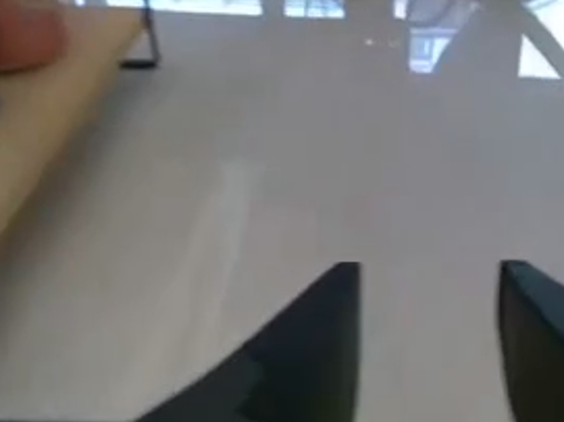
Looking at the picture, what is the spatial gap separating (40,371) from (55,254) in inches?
2.95

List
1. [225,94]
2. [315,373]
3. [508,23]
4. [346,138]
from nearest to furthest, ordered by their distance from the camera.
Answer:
1. [315,373]
2. [346,138]
3. [225,94]
4. [508,23]

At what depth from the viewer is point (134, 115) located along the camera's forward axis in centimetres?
46.7

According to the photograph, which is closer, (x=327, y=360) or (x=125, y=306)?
(x=327, y=360)

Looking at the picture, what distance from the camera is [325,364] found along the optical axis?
0.074m

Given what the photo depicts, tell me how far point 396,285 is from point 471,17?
330 millimetres

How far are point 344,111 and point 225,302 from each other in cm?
18.4

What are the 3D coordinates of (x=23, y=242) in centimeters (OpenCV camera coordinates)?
(-13.6, 1.6, 37.4)

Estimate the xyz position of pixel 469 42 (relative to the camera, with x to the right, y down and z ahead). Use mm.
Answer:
(155, -139, 537)

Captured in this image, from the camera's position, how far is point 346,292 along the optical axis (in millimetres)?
92

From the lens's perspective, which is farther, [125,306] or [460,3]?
[460,3]

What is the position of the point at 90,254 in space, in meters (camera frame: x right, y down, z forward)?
(-0.099, 0.022, 0.365)

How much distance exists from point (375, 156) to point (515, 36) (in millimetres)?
214

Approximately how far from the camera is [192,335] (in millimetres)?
320

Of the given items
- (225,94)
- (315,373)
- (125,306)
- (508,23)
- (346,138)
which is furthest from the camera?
(508,23)

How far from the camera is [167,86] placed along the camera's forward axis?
19.53 inches

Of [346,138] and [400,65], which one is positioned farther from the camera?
[400,65]

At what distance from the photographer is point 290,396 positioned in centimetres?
6.5

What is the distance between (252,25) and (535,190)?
28.6 cm

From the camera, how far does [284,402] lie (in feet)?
0.210

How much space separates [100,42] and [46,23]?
4.2 cm

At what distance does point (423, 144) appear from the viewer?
1.407 feet

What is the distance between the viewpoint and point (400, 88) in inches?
19.09
